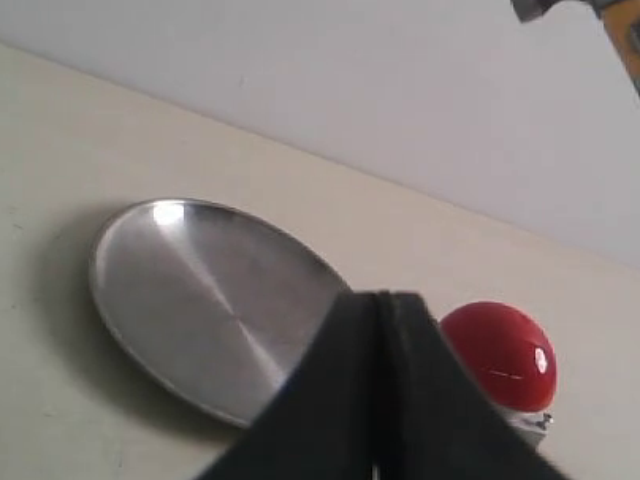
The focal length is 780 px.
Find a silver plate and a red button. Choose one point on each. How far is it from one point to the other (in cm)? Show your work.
Silver plate: pixel (213, 298), depth ≈ 49.9 cm
Red button: pixel (501, 346), depth ≈ 52.1 cm
Gap in the image plane ≈ 19.1 cm
Depth gap = 52.1 - 49.9 = 2.2 cm
Straight-line distance = √(gap in the image plane² + depth gap²) = √(19.1² + 2.2²) = 19.2 cm
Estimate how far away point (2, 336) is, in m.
0.392
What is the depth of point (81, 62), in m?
0.667
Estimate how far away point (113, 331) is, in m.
0.413
